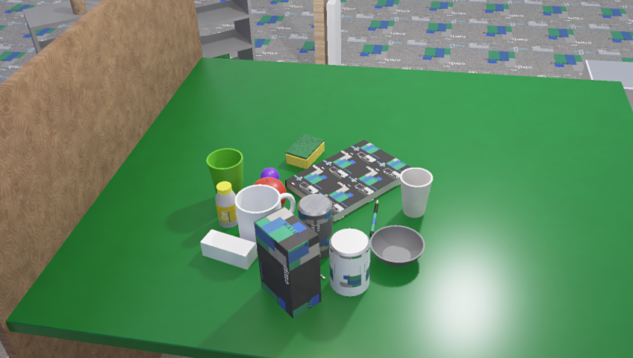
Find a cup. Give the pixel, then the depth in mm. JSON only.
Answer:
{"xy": [415, 194], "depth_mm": 1317}

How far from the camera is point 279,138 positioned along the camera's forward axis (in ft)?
5.351

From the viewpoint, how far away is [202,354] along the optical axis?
3.655ft

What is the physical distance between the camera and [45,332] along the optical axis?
3.821 ft

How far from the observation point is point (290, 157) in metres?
1.522

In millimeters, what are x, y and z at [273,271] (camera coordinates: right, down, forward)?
(-76, 164, 1135)

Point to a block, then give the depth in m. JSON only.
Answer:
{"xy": [229, 249], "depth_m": 1.250}

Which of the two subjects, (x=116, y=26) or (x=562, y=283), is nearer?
(x=562, y=283)

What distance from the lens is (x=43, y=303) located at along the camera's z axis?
1201 mm

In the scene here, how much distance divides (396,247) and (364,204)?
154mm

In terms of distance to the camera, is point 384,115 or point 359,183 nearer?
point 359,183

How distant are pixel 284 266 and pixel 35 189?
52.1 centimetres

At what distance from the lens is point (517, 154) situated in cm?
153.9

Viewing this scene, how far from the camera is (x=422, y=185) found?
4.481 ft

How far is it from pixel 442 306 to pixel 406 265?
10.6 centimetres

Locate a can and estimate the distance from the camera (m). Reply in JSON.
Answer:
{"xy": [349, 262], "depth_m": 1.132}

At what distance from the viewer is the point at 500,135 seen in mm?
1609

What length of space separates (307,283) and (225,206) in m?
0.290

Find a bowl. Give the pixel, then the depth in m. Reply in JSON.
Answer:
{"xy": [397, 245], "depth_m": 1.291}

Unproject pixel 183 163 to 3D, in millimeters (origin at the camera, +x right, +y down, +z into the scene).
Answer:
(-324, -37, 1555)

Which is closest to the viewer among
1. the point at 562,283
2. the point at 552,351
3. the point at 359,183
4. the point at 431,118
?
the point at 552,351
